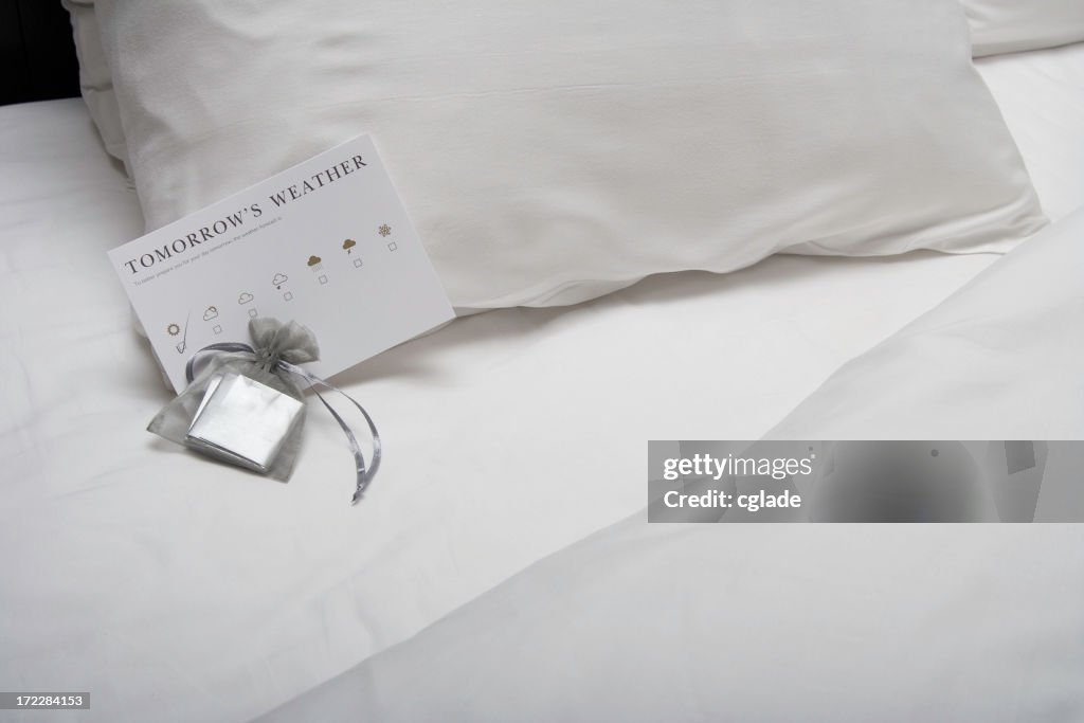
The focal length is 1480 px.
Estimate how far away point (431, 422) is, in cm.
74.9
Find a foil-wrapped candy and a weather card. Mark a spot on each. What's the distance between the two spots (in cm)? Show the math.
Foil-wrapped candy: at (242, 421), depth: about 71.7 cm
Weather card: at (287, 266), depth: about 74.3 cm
Difference across the image: about 7.9 cm
Depth difference = 74.3 - 71.7 = 2.6 cm
Straight-line distance = sqrt(difference across the image^2 + depth difference^2) = sqrt(7.9^2 + 2.6^2) = 8.3 cm
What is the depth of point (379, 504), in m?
0.704
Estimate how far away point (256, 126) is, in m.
0.729
